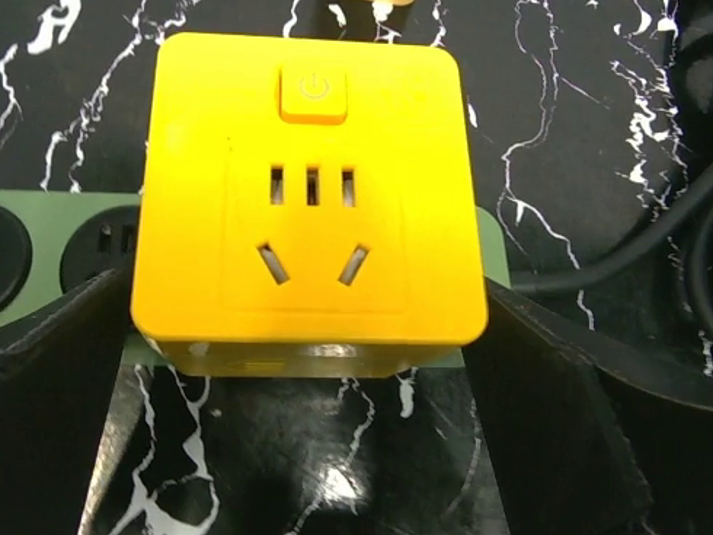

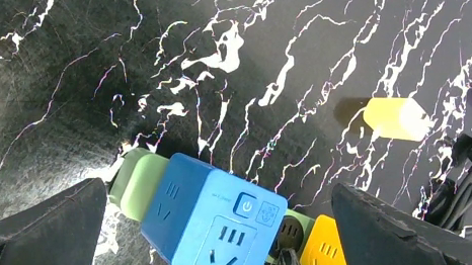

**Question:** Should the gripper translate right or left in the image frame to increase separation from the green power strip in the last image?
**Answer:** Right

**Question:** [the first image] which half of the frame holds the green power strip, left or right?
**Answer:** Left

